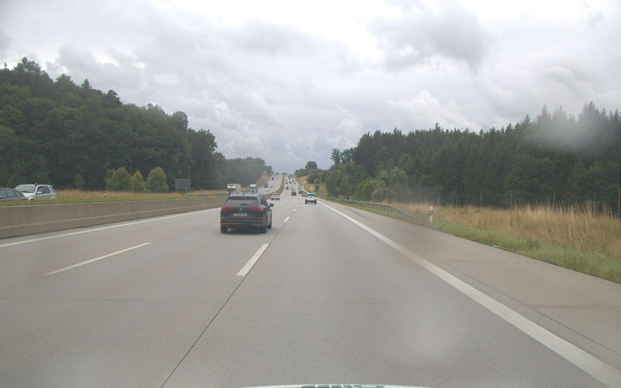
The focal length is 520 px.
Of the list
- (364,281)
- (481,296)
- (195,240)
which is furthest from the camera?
(195,240)

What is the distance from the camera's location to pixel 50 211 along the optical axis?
776 inches

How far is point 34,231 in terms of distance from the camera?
18350mm

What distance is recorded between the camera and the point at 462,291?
27.3 ft

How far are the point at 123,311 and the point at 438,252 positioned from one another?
9.14 metres

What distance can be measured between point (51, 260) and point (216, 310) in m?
6.50

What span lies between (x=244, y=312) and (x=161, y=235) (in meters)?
12.2

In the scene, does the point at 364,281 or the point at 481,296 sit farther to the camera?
the point at 364,281

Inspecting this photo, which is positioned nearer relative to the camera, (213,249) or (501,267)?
(501,267)

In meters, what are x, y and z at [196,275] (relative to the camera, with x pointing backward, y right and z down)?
(-9.65, -2.19, 1.49)

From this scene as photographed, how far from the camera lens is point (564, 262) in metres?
11.7

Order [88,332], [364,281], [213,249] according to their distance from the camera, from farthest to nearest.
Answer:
[213,249]
[364,281]
[88,332]

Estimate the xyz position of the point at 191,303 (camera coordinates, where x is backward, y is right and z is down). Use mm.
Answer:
(-7264, -1728, 1489)

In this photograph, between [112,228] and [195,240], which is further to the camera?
[112,228]

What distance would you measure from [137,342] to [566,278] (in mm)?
7779

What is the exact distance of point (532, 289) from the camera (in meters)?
8.52

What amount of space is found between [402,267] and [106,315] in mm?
6347

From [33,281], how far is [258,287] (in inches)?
153

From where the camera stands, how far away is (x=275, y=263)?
1140 cm

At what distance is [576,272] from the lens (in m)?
10.5

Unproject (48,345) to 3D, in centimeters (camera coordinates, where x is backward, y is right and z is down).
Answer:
(-517, -265, 146)

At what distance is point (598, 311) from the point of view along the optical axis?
22.9 feet

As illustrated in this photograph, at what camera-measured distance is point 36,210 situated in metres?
18.6
